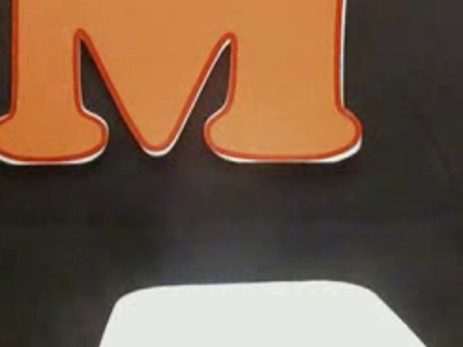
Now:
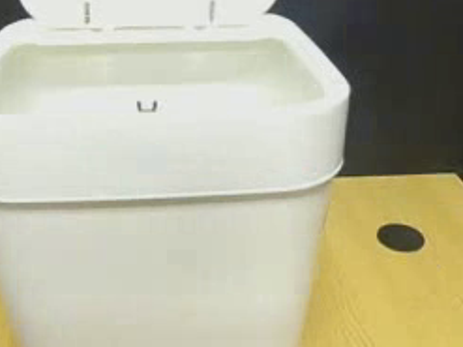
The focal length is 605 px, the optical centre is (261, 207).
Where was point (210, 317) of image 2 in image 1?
out of view
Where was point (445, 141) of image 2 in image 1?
out of view
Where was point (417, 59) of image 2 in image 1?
out of view
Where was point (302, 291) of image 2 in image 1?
out of view
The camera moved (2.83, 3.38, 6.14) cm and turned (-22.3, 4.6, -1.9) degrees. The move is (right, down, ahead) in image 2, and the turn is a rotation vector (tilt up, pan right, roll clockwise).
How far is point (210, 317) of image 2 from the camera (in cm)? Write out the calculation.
Same point in image 1: out of view, so can't triangulate
Estimated depth: about 32.0 cm
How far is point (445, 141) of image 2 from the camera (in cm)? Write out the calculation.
Same point in image 1: out of view, so can't triangulate
Estimated depth: about 71.2 cm
